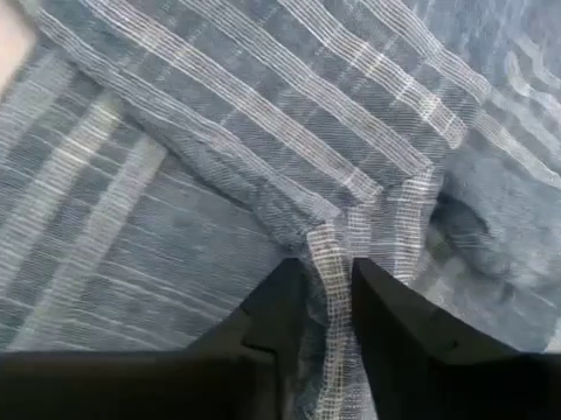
pixel (217,222) camera distance	105 mm
range delta pixel (177,145) minus pixel (278,386)	29 mm
pixel (312,21) depth value	102 mm
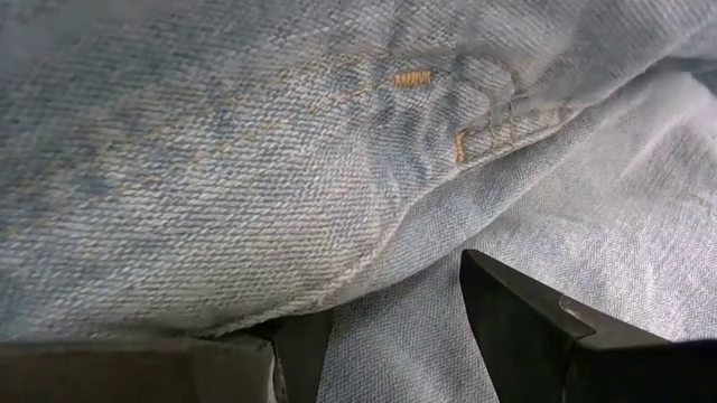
pixel (184,175) camera distance	62 mm
range delta pixel (224,219) minus pixel (651,375)	21 mm
pixel (568,321) depth value	63 mm
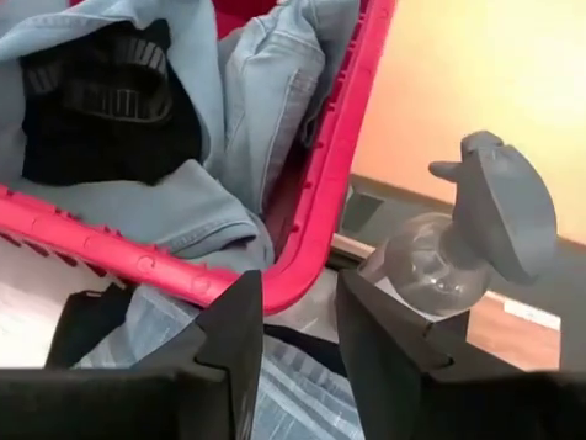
pixel (84,20) camera distance	303 mm
pixel (223,260) depth value	302 mm
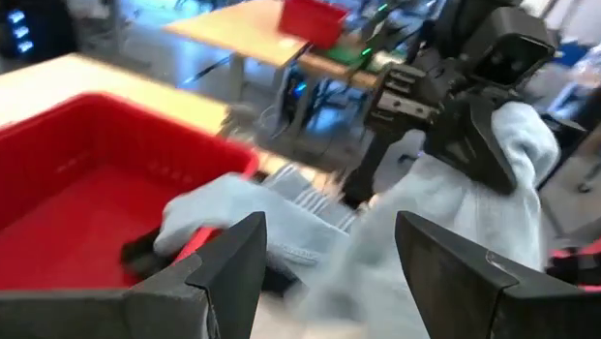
pixel (436,321) camera distance	79 mm
pixel (466,111) depth value	259 mm
